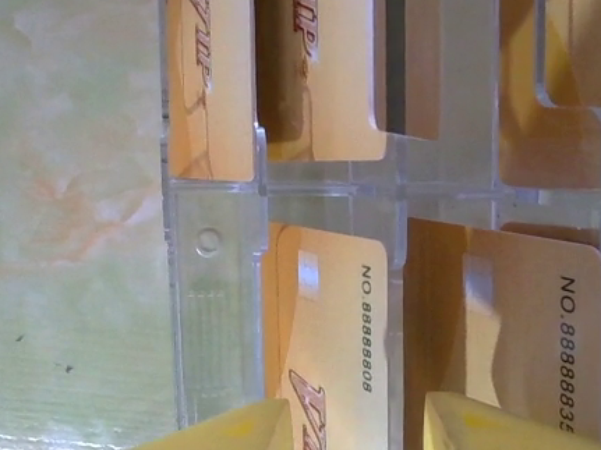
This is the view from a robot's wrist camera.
Work out which of point (142, 60) and point (506, 45) is closer to the camera.
point (506, 45)

Estimate how far from the lens point (166, 121) is. Report lengths in centimetres.
16.3cm

What distance is point (357, 354) from the camera at? Report lengths in centimetres.
10.7cm

dist point (357, 354) to point (147, 248)? Report lengths in centimetres.
8.6cm

How far back from the lens is point (55, 105)? Report lengths in centimetres.
16.3cm

